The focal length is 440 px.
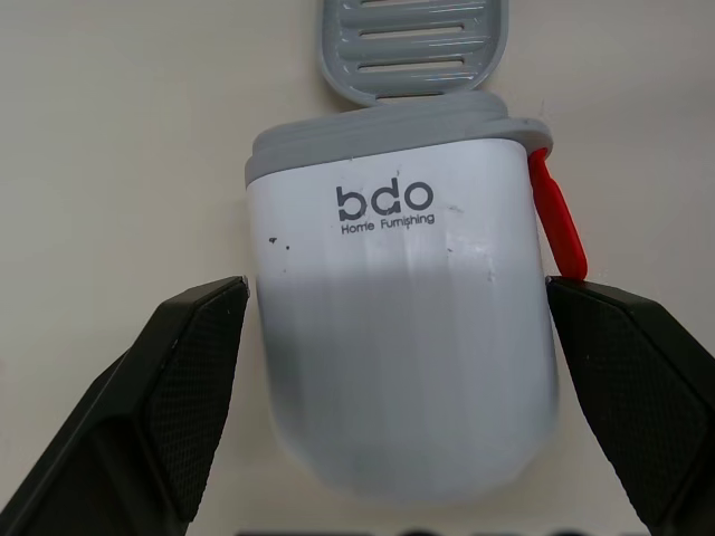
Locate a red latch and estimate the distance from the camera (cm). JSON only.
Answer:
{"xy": [558, 218], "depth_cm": 10.0}

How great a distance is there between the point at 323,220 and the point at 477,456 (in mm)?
54

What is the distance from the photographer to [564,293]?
9.5cm

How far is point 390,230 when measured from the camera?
86 millimetres

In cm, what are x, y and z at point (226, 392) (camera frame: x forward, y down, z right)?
(9.0, 2.6, -2.7)

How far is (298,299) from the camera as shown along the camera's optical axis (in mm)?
88

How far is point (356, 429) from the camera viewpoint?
0.274 ft

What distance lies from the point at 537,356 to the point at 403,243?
34mm

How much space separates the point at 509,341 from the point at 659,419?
2.6 centimetres

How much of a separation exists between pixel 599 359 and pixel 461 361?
26 mm

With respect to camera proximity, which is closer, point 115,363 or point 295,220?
point 115,363

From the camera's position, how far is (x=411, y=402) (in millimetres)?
82

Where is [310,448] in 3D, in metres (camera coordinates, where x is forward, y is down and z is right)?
(0.086, 0.035, -0.010)

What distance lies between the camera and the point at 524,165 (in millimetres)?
94

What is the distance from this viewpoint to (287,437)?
89 millimetres

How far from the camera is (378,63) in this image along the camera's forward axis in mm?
132
